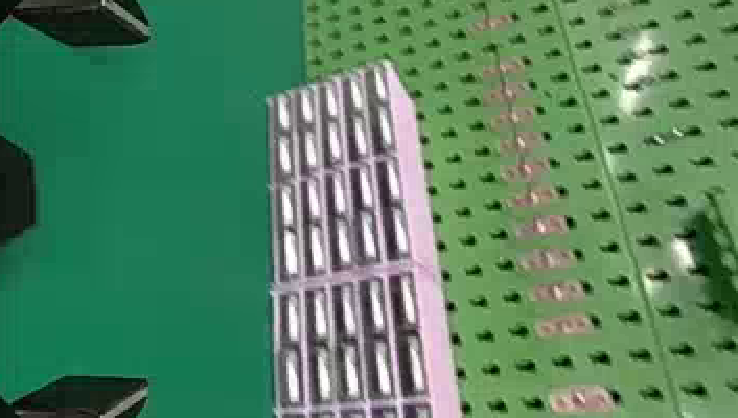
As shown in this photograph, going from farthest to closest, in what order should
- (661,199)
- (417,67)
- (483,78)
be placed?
(417,67) > (483,78) > (661,199)

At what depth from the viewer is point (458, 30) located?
0.866 metres

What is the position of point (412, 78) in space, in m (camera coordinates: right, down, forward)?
(0.085, -0.252, 0.871)

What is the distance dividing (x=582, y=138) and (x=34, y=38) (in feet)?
2.349

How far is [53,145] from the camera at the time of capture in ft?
1.279

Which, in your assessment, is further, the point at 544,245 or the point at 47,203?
the point at 544,245

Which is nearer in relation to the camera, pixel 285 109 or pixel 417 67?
pixel 285 109

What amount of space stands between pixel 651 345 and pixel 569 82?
427 millimetres

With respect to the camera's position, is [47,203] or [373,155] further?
[373,155]

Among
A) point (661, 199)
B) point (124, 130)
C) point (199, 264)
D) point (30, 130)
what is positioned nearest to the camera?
point (30, 130)

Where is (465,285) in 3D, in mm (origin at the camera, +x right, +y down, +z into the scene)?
(153, 121, 718)

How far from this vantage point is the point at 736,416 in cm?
54.9

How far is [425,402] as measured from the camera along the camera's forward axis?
0.539 metres

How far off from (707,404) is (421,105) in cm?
61.8

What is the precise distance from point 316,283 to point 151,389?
0.257 metres

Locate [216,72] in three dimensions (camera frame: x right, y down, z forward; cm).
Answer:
(-22.1, -19.9, 65.4)

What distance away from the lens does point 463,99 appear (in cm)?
81.8

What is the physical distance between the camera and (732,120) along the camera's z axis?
65.2 centimetres

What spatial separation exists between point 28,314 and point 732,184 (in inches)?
32.62

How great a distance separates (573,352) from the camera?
634 millimetres

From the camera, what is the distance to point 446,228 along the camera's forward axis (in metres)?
0.757

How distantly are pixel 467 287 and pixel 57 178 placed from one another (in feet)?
1.834

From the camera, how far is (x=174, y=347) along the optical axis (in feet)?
1.558
